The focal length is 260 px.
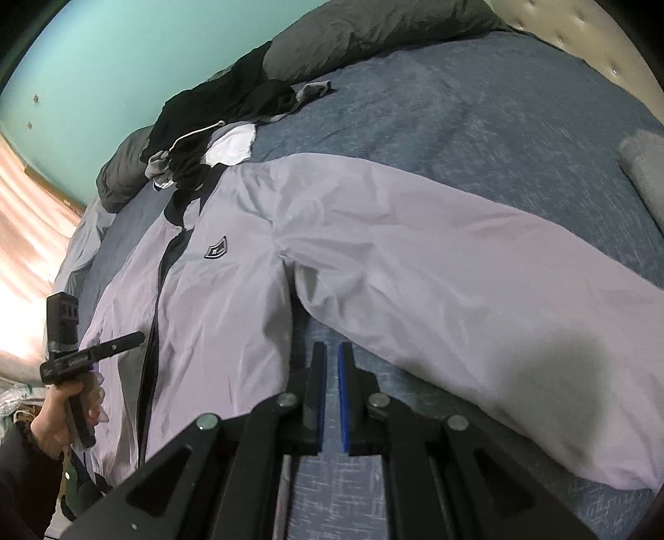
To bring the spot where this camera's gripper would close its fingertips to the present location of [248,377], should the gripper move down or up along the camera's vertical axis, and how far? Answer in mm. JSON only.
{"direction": "down", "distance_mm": 33}

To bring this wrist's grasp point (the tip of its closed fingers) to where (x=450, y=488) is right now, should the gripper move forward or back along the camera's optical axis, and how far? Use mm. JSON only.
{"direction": "back", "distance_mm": 79}

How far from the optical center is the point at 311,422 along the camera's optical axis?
0.237 ft

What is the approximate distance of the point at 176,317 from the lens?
10.48 inches

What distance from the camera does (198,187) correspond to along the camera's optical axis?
484 millimetres

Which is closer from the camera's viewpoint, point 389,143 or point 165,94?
point 389,143

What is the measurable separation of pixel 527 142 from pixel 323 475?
38.5 centimetres

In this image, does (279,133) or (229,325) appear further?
(279,133)

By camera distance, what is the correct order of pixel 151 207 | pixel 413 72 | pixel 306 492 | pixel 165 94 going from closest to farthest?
pixel 306 492 → pixel 413 72 → pixel 151 207 → pixel 165 94

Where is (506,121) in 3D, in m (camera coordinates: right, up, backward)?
(0.224, 0.212, -0.228)

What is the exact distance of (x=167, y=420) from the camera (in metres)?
0.228

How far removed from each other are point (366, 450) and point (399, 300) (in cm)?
11.5

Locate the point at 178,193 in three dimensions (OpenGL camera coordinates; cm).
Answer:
(-33.4, 19.6, -46.0)

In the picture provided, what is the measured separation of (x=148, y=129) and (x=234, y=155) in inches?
32.27

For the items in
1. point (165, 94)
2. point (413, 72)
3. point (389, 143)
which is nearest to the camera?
point (389, 143)

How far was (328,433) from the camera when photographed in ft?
0.556

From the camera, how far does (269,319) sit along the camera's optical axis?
196 mm

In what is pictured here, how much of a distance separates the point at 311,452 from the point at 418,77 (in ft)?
1.890

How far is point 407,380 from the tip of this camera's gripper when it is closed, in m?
0.070

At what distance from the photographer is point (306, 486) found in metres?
0.151

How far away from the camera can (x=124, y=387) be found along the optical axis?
25.4 cm

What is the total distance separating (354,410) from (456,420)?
3.4 cm

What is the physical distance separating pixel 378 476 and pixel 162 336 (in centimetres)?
28.8

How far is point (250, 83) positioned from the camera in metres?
0.553

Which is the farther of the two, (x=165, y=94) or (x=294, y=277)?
(x=165, y=94)

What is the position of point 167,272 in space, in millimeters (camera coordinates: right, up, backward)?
(-261, 19, -347)

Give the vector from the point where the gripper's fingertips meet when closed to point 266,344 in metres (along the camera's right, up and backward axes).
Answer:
(-0.053, -0.010, -0.061)
